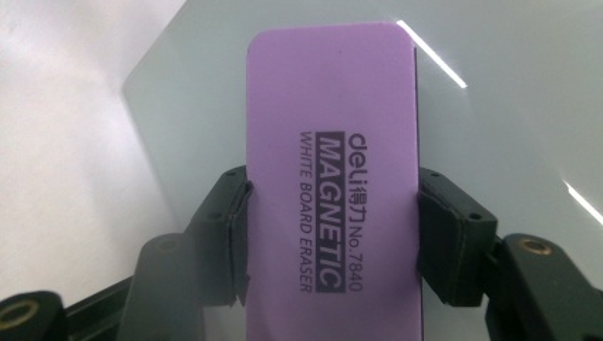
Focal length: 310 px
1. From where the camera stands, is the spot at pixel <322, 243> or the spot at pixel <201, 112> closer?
The spot at pixel <322, 243> is closest.
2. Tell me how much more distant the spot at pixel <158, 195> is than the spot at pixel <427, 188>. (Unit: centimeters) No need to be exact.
Around 9 cm, I think.
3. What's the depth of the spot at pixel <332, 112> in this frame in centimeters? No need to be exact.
Around 8 cm.
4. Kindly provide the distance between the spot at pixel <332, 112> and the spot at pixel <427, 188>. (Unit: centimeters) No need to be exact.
3 cm
